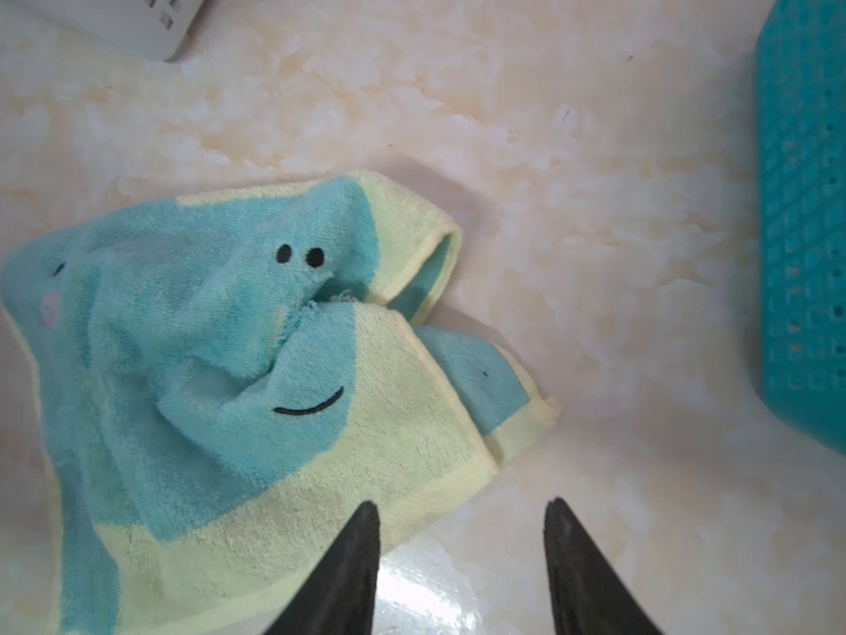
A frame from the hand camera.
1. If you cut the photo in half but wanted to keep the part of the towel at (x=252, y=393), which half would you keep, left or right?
Left
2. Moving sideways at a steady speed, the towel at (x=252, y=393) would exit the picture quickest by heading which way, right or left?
Left
